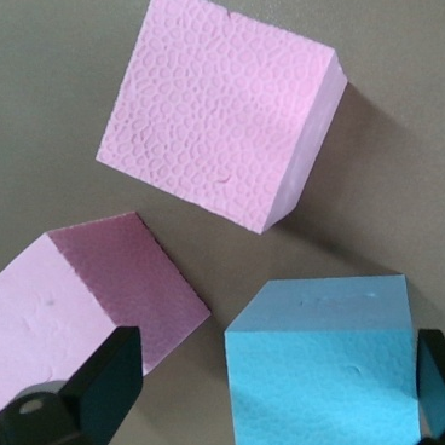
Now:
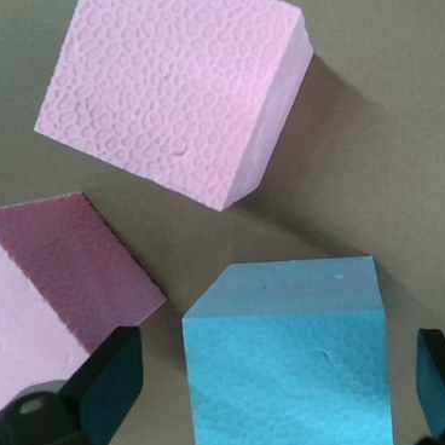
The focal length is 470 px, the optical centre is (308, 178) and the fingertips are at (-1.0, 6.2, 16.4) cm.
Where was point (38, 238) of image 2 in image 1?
[99, 256]
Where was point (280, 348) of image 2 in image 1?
[315, 362]
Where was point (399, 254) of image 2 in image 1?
[430, 273]
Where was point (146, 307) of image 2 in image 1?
[193, 321]
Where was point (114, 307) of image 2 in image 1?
[164, 321]
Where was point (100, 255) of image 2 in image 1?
[152, 272]
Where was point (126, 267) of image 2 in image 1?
[175, 283]
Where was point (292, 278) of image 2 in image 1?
[326, 296]
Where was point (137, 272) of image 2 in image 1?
[184, 288]
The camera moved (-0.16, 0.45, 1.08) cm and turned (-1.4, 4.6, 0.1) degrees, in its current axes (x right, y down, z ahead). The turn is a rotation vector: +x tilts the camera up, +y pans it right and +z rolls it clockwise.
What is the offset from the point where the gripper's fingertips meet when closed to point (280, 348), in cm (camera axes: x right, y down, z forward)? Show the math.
Same point in image 1: (315, 362)
Lens distortion: small
Corrected for the turn = (315, 362) rotated by (1.4, -4.6, -0.1) degrees = (278, 349)
Disparity in x = 278 - 280 = -2 px, too small to triangulate
Estimated depth ~ 13.1 cm
Right of the camera = (x - centre x) * depth / focal length = (280 - 308) * 13.1 / 470 = -0.8 cm
Down from the camera = (y - centre y) * depth / focal length = (348 - 178) * 13.1 / 470 = 4.7 cm
From the fingertips = (right, down, depth) - fingertips = (-0.8, 4.7, 13.1) - (-1.0, 6.2, 16.4) = (0.2, -1.5, -3.3) cm
Would the fingertips close on that exact spot? maybe
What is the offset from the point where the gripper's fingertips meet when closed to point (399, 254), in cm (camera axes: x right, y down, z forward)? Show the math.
Same point in image 1: (430, 273)
Lens distortion: small
Corrected for the turn = (430, 273) rotated by (1.4, -4.6, -0.1) degrees = (390, 259)
Disparity in x = 390 - 399 = -9 px, too small to triangulate
Estimated depth ~ 19.1 cm
Right of the camera = (x - centre x) * depth / focal length = (399 - 308) * 19.1 / 470 = 3.7 cm
Down from the camera = (y - centre y) * depth / focal length = (254 - 178) * 19.1 / 470 = 3.1 cm
From the fingertips = (right, down, depth) - fingertips = (3.7, 3.1, 19.1) - (-1.0, 6.2, 16.4) = (4.7, -3.1, 2.7) cm
Would the fingertips close on that exact spot? no
